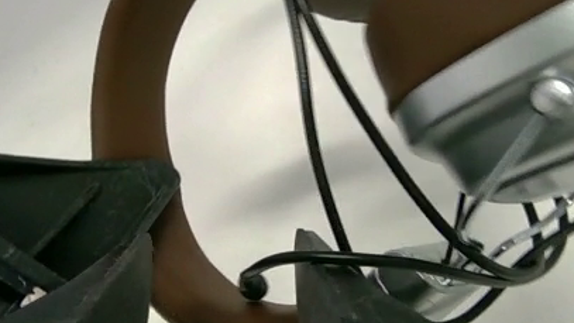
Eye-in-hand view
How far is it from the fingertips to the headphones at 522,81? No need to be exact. Around 3 inches to the headphones at 522,81.
